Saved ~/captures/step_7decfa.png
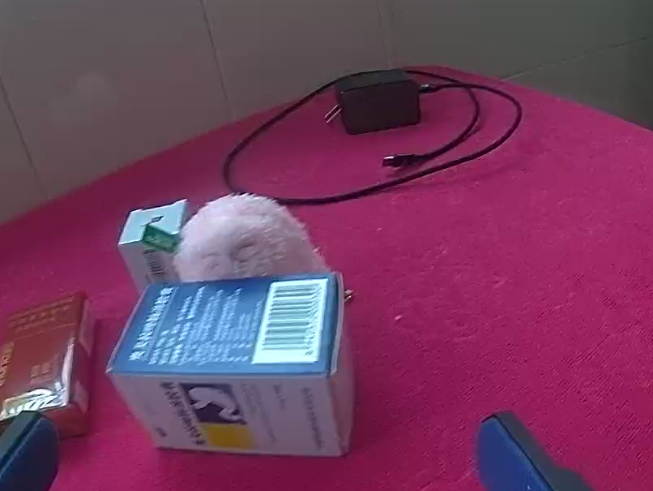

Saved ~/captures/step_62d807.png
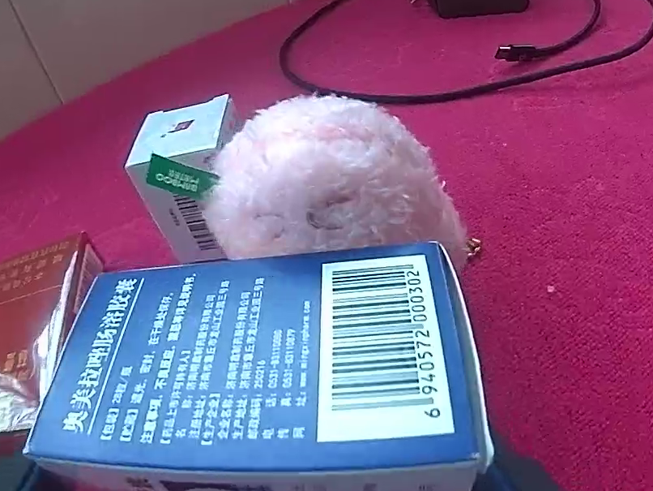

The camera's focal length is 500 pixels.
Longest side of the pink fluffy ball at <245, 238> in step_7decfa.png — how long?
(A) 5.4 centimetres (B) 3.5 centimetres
A
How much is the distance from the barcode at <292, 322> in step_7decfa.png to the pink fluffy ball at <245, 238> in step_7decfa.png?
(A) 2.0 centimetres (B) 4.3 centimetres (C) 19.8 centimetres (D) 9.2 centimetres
B
